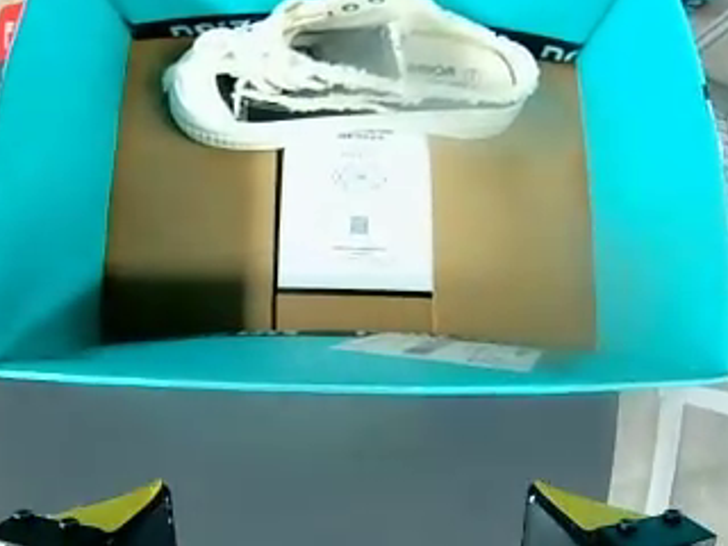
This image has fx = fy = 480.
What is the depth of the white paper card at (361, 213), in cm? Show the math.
Actual span ≈ 10.9 cm
Opposite edges: (280, 213), (428, 213)
Span in the image = 428 - 280 = 148 px
Distance from the camera = focal length × actual span / span in the image = 480 × 10.9 / 148 = 35.4 cm
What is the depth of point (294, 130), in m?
0.322
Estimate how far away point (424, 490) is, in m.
0.352
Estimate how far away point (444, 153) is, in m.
0.347
